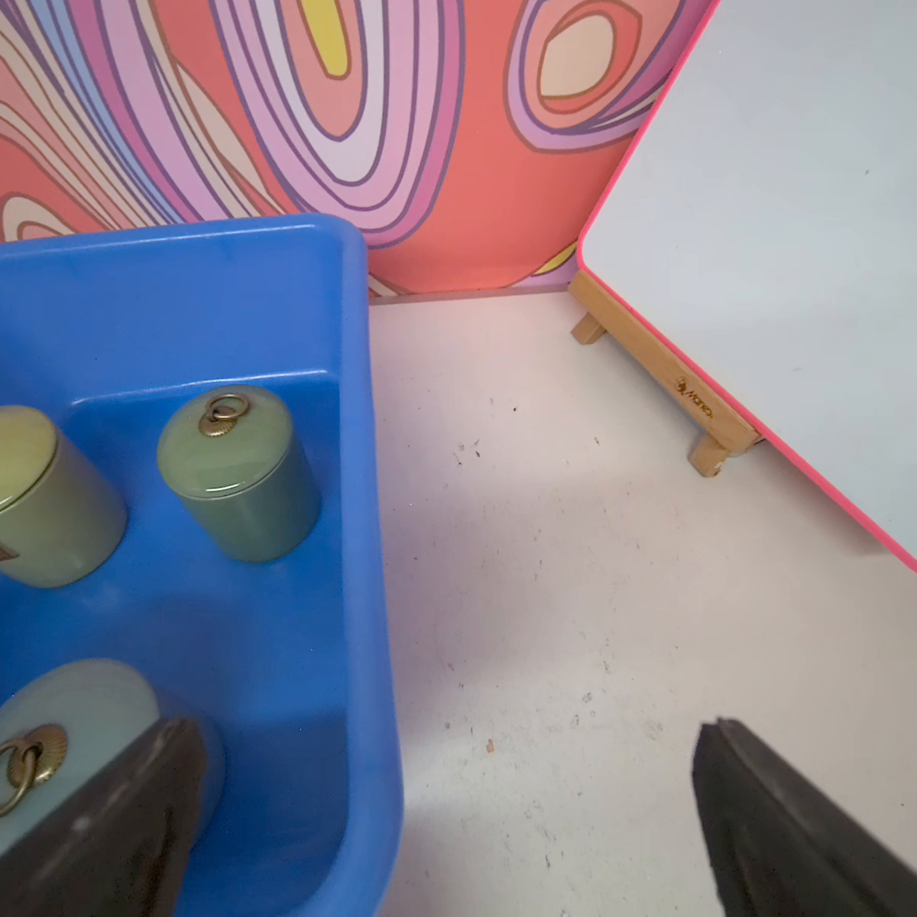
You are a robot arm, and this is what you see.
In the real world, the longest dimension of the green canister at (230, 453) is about 0.110 metres.
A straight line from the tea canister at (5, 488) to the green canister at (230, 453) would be 0.124 metres long.
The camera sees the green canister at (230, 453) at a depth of 0.300 metres.
